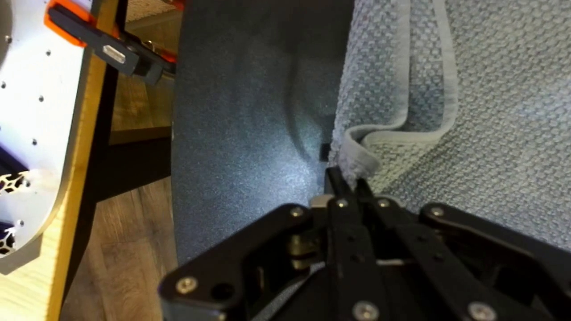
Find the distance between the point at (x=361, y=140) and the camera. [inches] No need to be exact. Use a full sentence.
The z-distance from the camera to the point at (x=361, y=140) is 7 inches.
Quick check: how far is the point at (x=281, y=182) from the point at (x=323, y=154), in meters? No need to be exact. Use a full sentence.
The point at (x=323, y=154) lies at a distance from the point at (x=281, y=182) of about 0.04 meters.
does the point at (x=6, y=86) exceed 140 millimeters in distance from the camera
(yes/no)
yes
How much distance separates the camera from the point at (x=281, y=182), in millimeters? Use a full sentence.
The distance from the camera to the point at (x=281, y=182) is 232 millimeters.
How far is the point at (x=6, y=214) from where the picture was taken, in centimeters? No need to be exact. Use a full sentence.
Along the camera's viewing axis, the point at (x=6, y=214) is 30 centimeters out.
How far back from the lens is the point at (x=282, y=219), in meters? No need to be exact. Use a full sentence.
The point at (x=282, y=219) sits 0.12 meters from the camera.
